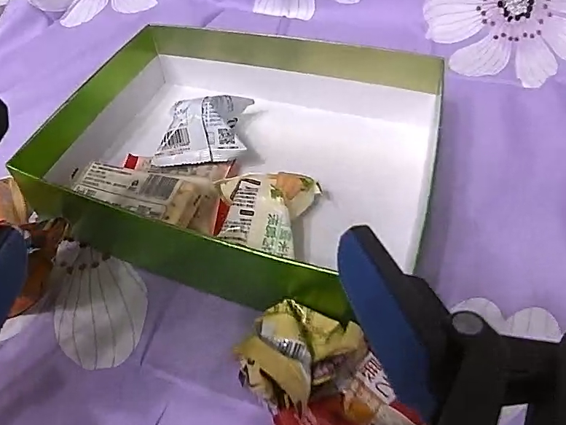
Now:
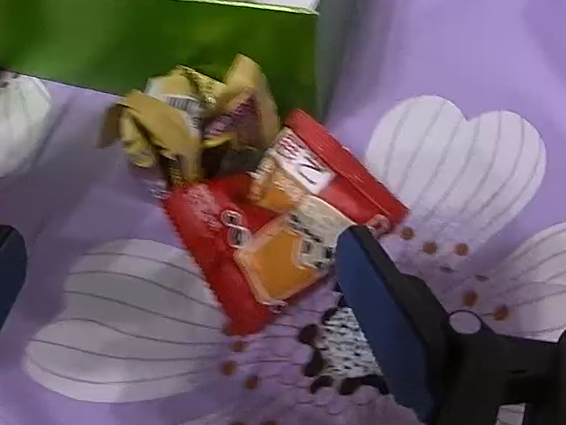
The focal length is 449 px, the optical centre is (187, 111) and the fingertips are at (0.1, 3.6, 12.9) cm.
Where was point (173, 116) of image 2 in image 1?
[293, 369]
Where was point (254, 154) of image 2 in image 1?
[346, 379]
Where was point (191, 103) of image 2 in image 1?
[301, 349]
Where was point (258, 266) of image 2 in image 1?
out of view
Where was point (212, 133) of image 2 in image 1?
[319, 374]
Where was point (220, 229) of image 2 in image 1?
out of view
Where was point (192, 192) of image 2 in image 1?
[300, 414]
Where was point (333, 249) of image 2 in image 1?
out of view
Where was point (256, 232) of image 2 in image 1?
out of view
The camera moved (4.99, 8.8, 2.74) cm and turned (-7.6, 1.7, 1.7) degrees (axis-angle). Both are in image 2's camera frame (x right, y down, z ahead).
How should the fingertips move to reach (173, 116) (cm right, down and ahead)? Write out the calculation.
Match in image 1: (293, 369)
Lens distortion: too large to triangulate
Depth by eye ≈ 16.1 cm
Right of the camera = (x − centre x) × depth / focal length = (173 − 187) × 16.1 / 449 = -0.5 cm
Down from the camera = (y − centre y) × depth / focal length = (116 − 111) × 16.1 / 449 = 0.2 cm
Offset = (right, down, depth) − fingertips = (-0.5, 0.2, 16.1) − (0.1, 3.6, 12.9) = (-0.6, -3.4, 3.2) cm
If I closed now, would that point be between the fingertips? no
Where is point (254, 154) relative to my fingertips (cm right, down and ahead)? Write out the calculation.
Match in image 1: (346, 379)
Lens distortion: too large to triangulate
Depth by eye ≈ 17.7 cm
Right of the camera = (x − centre x) × depth / focal length = (254 − 187) × 17.7 / 449 = 2.6 cm
Down from the camera = (y − centre y) × depth / focal length = (154 − 111) × 17.7 / 449 = 1.7 cm
Offset = (right, down, depth) − fingertips = (2.6, 1.7, 17.7) − (0.1, 3.6, 12.9) = (2.5, -1.9, 4.8) cm
If I closed now, would that point be between the fingertips? no
